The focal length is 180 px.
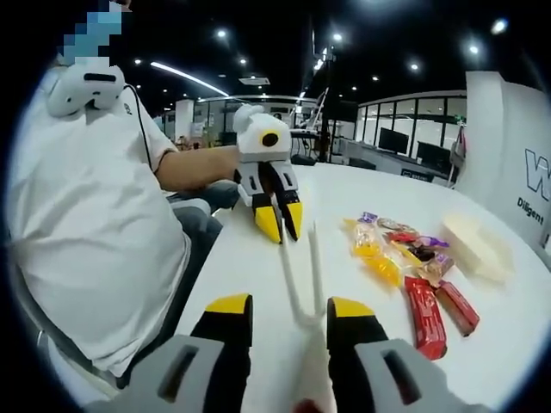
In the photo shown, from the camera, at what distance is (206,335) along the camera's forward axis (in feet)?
0.213

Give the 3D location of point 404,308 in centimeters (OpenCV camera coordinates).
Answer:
(11.3, 8.8, 12.9)

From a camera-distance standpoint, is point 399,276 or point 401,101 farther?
point 401,101

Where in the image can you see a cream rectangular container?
(475,245)

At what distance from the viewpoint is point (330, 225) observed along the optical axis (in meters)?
0.263

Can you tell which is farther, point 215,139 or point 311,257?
point 215,139

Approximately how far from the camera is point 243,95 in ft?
15.446

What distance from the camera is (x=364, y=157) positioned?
2836 mm

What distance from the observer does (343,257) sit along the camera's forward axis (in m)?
0.199

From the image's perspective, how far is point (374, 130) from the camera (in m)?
4.669

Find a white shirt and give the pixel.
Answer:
(87, 215)

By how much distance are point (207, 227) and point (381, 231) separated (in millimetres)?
448

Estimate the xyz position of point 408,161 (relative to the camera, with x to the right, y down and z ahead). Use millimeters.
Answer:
(1584, -709, 1874)

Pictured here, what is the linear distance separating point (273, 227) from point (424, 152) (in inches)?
143.48

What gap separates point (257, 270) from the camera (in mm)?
173

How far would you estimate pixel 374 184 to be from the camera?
51.4 cm

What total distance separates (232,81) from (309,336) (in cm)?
583.2

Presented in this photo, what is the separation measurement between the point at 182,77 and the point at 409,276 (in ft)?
18.041

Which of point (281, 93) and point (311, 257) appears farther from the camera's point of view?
point (281, 93)
